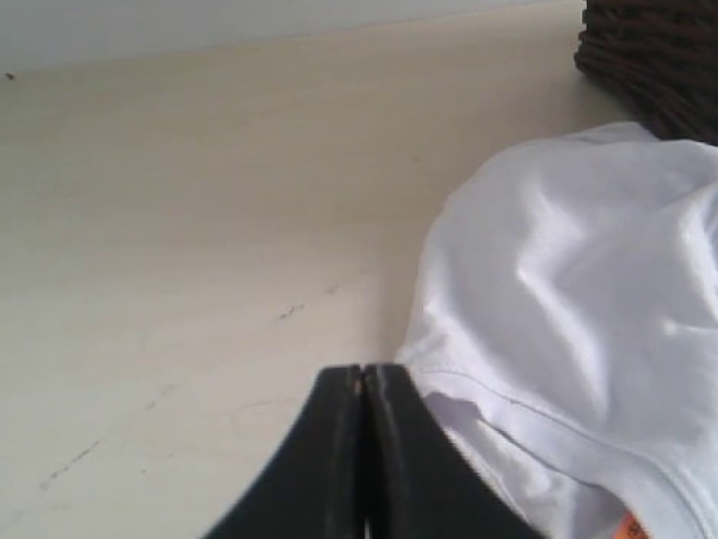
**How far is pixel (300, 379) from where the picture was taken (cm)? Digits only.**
34.6

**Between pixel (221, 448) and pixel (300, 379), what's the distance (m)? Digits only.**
0.046

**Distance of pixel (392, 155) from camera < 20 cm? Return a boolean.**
false

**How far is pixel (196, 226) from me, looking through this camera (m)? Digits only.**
0.447

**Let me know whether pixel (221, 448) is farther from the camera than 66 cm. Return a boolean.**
false

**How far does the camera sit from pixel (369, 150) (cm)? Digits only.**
49.4

